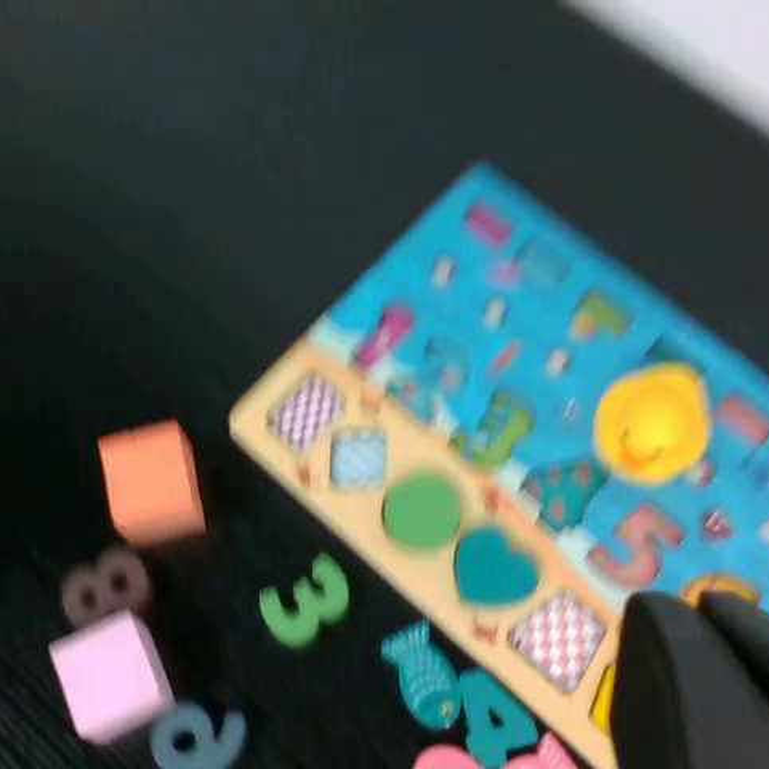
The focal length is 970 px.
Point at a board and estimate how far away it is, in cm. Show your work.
Position in the image: (499, 273)
Opposite edges: (432, 622), (699, 327)
Size in the image = √((699 - 432)² + (622 - 327)²) = 398 px
Actual size ≈ 19.8 cm
Distance = focal length × actual size / size in the image = 970 × 19.8 / 398 = 48.3 cm
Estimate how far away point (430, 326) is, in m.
0.489
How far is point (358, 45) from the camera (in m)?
0.554
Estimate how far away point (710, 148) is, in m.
0.517
